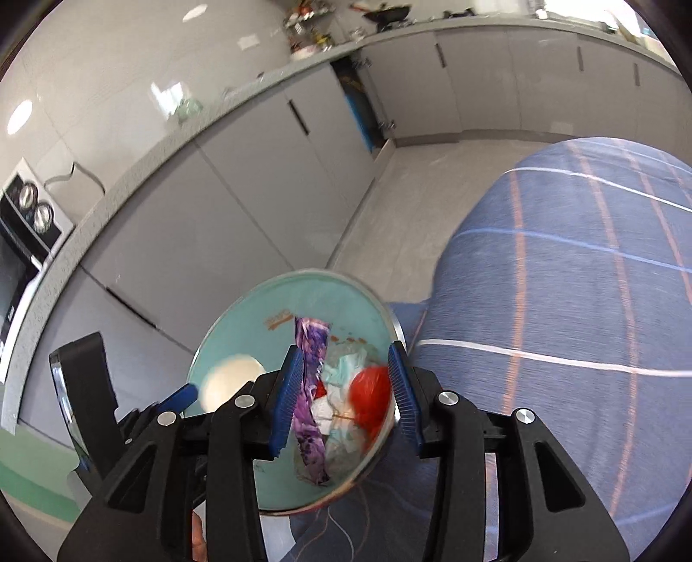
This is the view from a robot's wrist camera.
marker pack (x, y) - no marker pack in this image
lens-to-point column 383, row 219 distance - 122 cm
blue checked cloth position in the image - column 562, row 303
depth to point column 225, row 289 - 67 cm
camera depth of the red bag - 23 cm
